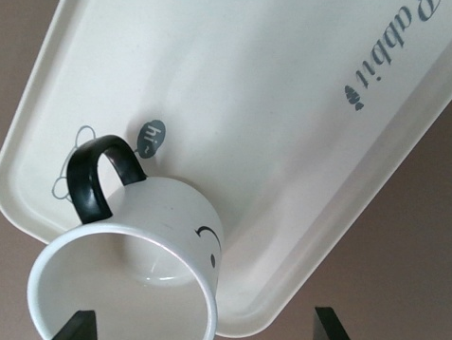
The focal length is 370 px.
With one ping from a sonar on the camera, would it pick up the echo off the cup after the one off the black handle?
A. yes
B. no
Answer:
A.
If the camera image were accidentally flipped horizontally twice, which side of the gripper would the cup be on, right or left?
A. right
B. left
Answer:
B.
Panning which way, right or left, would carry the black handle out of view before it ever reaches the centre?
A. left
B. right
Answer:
B.
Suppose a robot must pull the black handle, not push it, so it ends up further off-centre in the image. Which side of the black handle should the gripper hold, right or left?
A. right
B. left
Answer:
B.
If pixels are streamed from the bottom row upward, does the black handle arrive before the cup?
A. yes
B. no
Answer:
B.
